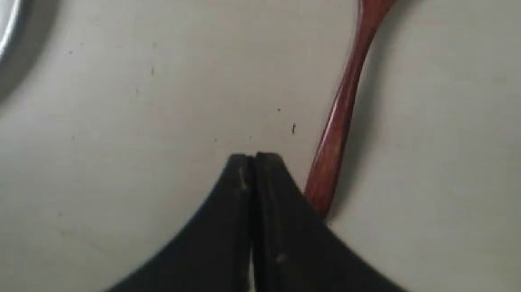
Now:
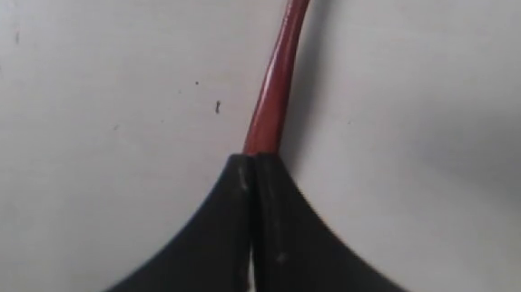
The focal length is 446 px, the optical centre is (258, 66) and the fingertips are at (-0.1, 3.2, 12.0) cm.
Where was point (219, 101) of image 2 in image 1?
[294, 123]
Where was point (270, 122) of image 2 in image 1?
[335, 144]
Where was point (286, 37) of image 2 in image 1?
[348, 78]
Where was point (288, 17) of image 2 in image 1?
[350, 64]
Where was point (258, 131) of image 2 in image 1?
[325, 148]
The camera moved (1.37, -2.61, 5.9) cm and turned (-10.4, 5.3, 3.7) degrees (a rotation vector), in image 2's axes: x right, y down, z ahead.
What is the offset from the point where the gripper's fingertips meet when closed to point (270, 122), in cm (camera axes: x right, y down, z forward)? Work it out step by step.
Match in image 1: (335, 144)
Lens distortion: small
Without the rotation = (335, 144) rotated by (10.4, -5.3, -3.7) degrees = (294, 58)
Disparity in y = 58 - 122 = -64 px
Pixels from centre = 58 - 66 = -8 px
Depth = (focal length · move down - pixels from centre · move ahead) / disparity = (446 · (-2.61) - (-8) · 5.9) / (-64) = (-1164.06 - (-47.2)) / (-64) = -1116.86 / (-64) = 17.5 cm
Right of the camera = (x - centre x) · depth / focal length = (270 - 258) · 17.5 / 446 = 0.5 cm
Down from the camera = (y - centre y) · depth / focal length = (122 - 66) · 17.5 / 446 = 2.2 cm
Offset = (right, down, depth) - fingertips = (0.5, 2.2, 17.5) - (-0.1, 3.2, 12.0) = (0.6, -1.0, 5.5) cm
Between the fingers? no
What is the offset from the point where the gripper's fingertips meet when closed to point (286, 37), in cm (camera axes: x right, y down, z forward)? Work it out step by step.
Match in image 1: (348, 78)
Lens distortion: small
Without the rotation = (348, 78) rotated by (10.4, -5.3, -3.7) degrees = (304, -8)
Disparity in y = -8 - 37 = -45 px
Pixels from centre = -8 - 66 = -74 px
Depth = (focal length · move down - pixels from centre · move ahead) / disparity = (446 · (-2.61) - (-74) · 5.9) / (-45) = (-1164.06 - (-436.6)) / (-45) = -727.46 / (-45) = 16.2 cm
Right of the camera = (x - centre x) · depth / focal length = (286 - 258) · 16.2 / 446 = 1.0 cm
Down from the camera = (y - centre y) · depth / focal length = (37 - 66) · 16.2 / 446 = -1.1 cm
Offset = (right, down, depth) - fingertips = (1.0, -1.1, 16.2) - (-0.1, 3.2, 12.0) = (1.1, -4.3, 4.2) cm
Between the fingers? no
